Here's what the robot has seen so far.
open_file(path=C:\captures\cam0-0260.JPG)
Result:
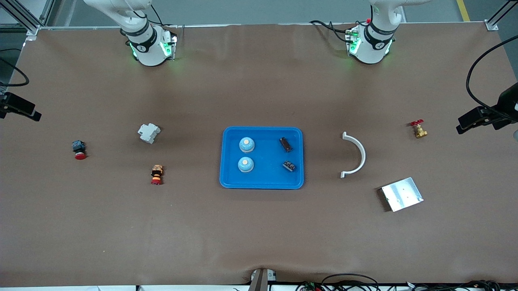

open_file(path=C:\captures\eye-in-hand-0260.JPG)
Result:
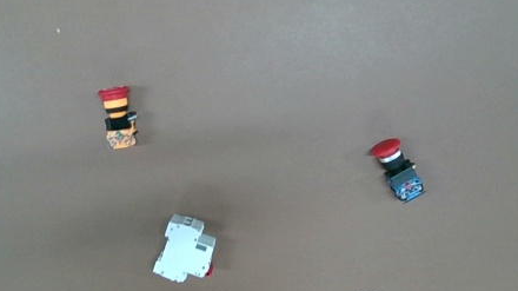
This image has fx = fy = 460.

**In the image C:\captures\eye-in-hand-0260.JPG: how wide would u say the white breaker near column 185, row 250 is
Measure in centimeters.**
6.4

